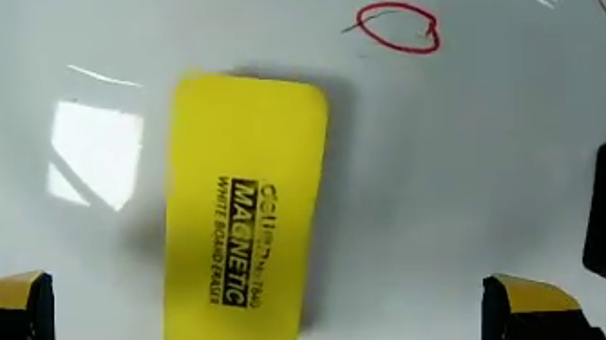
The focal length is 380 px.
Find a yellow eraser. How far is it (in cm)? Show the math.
Location: (248, 136)
Edge pixels: (167, 218), (310, 232)
Apparent span = sqrt((310 - 167)^2 + (232 - 218)^2) = 144 px
True span: about 4.6 cm
Distance = focal length * true span / apparent span = 380 * 4.6 / 144 = 12.1 cm
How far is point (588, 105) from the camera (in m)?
0.14
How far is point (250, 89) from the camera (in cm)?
11.8
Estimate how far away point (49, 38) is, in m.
0.14
